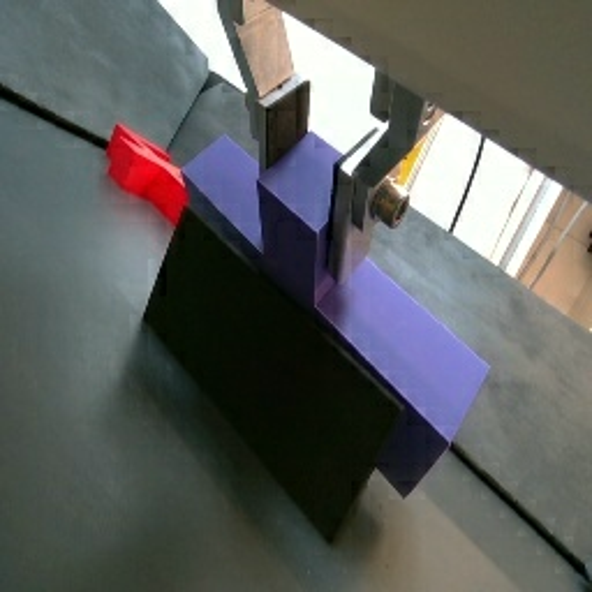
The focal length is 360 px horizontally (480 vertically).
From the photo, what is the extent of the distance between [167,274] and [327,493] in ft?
0.341

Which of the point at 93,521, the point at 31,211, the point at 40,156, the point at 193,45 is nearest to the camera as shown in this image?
the point at 93,521

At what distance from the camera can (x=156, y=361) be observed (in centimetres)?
15.8

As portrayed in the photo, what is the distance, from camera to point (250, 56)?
0.118m

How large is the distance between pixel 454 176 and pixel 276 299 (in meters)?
0.596

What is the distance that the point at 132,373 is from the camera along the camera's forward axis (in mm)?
143

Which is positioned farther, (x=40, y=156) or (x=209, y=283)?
(x=40, y=156)

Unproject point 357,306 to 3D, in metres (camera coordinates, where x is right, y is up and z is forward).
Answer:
(0.028, -0.002, 0.151)

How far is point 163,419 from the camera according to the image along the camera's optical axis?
133 millimetres

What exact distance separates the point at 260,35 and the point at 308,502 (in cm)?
12.7

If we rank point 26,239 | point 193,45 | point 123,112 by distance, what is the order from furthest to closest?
point 193,45, point 123,112, point 26,239

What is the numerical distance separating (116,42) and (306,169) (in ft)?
1.404

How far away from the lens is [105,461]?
4.09 inches

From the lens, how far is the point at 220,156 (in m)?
0.192

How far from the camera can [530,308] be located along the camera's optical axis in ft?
1.316

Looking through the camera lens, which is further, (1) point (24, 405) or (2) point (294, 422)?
(2) point (294, 422)

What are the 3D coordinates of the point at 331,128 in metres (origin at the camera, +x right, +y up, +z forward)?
(0.080, 0.238, 0.673)

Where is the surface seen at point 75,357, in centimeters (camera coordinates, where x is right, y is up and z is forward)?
(-7.7, -1.6, 13.0)

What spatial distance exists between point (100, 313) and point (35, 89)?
29.2cm

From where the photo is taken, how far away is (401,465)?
0.511ft

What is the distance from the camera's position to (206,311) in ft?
0.538

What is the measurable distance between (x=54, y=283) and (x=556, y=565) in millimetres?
352

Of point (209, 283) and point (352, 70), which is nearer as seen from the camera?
point (209, 283)
